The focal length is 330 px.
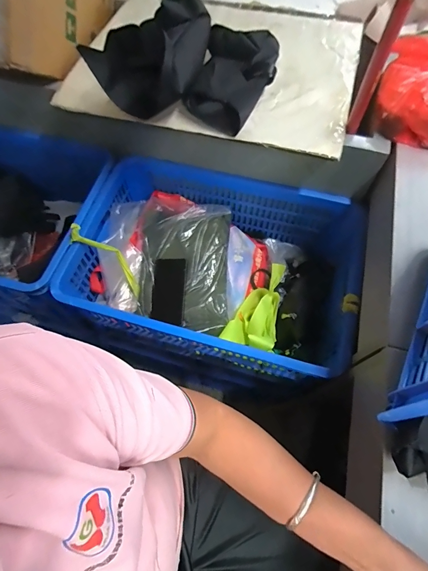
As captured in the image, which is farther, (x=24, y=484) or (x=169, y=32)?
(x=169, y=32)

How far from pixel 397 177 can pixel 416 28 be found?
0.466 meters

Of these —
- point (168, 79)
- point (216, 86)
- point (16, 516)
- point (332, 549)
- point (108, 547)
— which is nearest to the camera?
point (16, 516)

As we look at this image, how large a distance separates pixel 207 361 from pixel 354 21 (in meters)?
0.895

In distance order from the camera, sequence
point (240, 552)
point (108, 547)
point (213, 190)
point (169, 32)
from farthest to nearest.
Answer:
1. point (213, 190)
2. point (169, 32)
3. point (240, 552)
4. point (108, 547)

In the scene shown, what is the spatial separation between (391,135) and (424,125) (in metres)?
0.054

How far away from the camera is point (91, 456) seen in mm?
204

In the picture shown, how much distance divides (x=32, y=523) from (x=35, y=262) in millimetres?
968

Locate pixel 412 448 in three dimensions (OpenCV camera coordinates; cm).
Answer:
(21.3, 17.6, 35.0)

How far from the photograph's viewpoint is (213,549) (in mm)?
447

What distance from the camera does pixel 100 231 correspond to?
77.2 cm

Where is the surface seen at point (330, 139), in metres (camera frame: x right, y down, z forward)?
(0.221, -0.277, 0.618)

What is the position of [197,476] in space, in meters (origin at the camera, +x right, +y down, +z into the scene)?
(-0.023, 0.264, 0.450)

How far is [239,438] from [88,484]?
7.98 inches

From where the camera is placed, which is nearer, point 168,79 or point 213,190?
point 168,79

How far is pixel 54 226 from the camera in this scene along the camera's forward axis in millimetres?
1033

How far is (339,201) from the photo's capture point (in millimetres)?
729

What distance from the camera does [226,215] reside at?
0.821 metres

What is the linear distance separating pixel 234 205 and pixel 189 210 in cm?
12.4

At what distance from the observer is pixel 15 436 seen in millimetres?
164

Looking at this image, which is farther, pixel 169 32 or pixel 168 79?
pixel 169 32

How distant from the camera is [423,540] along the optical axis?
36.1cm

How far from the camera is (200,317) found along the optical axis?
76.3cm
